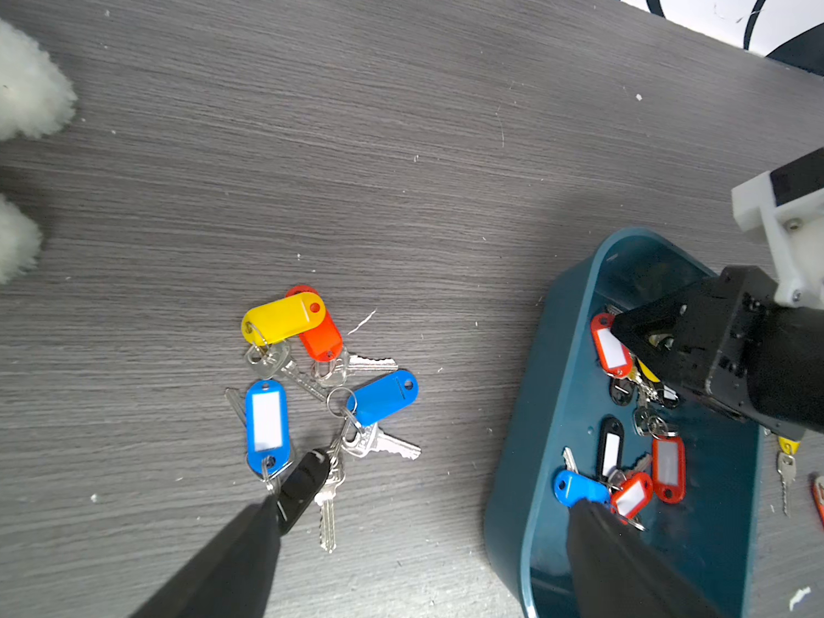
Is the teal storage box seen at <701, 531> right of the gripper or left of it? right
does the tool need to go right to center on the yellow-tagged key seen at <287, 316> nope
What's the horizontal offset of the blue tag seen at <390, 392> from the tool tip in this view? Report lengths in mm. No need to be exact. left by 15 mm
How much more must the gripper move forward for its fingers to be level with the blue tag seen at <390, 392>? Report lengths in mm. No need to be exact. 130 mm
From the gripper's perspective, how far above or below its aim is the teal storage box seen at <701, 531>? Report lengths in mm. No need to be exact. down by 154 mm
